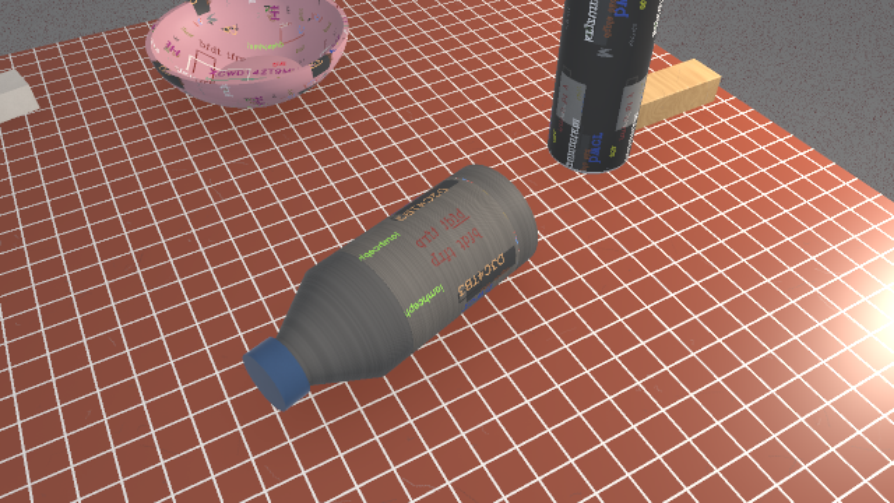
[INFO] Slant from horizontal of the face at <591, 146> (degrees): 90°
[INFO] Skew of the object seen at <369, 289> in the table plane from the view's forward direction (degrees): 44°
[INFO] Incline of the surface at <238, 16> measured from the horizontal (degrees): 54°
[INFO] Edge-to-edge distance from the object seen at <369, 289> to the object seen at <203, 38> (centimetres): 13.9 centimeters
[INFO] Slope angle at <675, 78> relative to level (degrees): 0°
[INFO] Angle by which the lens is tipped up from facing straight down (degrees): 45°
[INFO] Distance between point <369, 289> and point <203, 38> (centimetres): 32.0 centimeters
